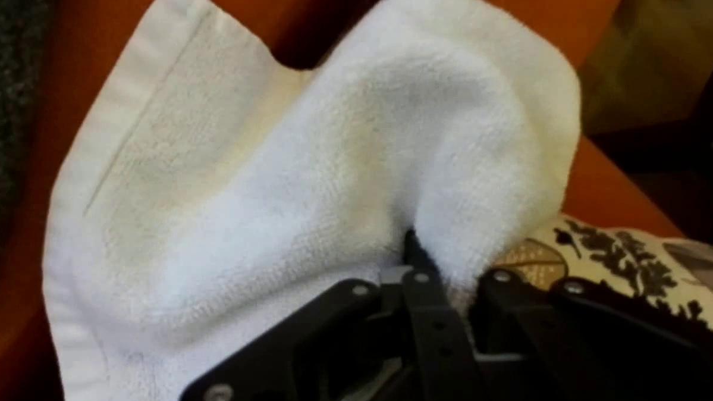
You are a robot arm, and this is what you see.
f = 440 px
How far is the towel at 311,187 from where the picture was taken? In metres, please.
0.136
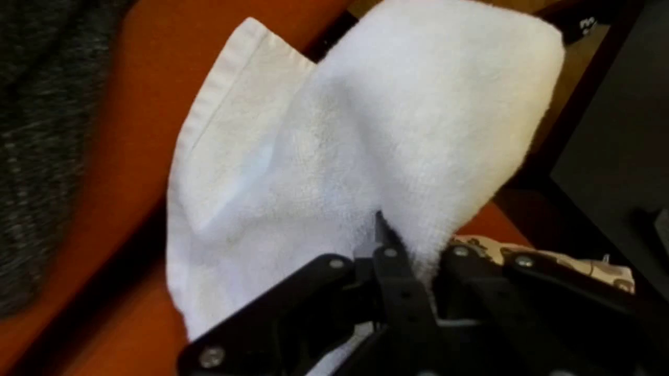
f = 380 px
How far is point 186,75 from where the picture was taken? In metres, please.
0.213
